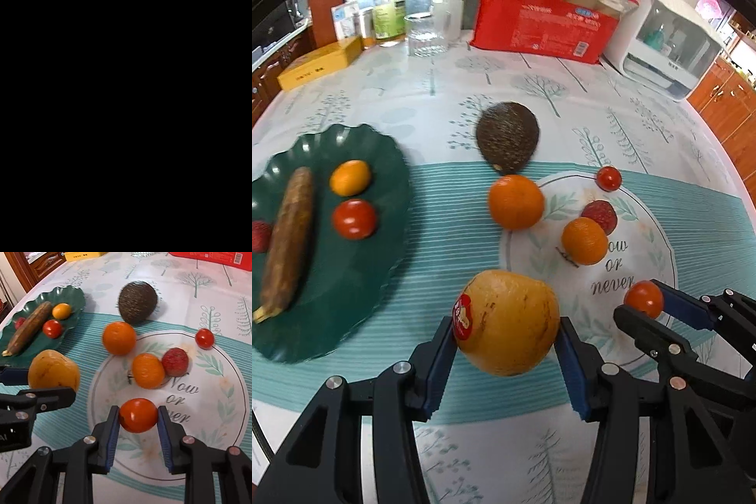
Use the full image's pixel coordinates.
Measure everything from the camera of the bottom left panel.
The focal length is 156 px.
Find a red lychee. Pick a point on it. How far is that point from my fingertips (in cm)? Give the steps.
Where the fingertips would meet: at (139, 412), depth ≈ 12.9 cm
Red lychee: at (175, 361), depth ≈ 17.2 cm
Ahead = object depth - fingertip depth = 17.2 - 12.9 = 4.3 cm
Right of the fingertips ≈ 4.0 cm
Down from the fingertips ≈ -4.6 cm
Total distance = √(ahead² + right² + down²) = √(4.3² + 4.0² + (-4.6)²) = 7.5 cm
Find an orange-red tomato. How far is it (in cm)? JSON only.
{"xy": [138, 414], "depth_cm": 10.4}
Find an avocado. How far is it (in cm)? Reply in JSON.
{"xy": [138, 301], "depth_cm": 20.4}
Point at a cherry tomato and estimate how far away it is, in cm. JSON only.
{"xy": [205, 338], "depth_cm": 18.9}
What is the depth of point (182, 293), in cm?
27.5
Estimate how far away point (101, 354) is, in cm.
22.1
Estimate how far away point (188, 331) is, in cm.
22.4
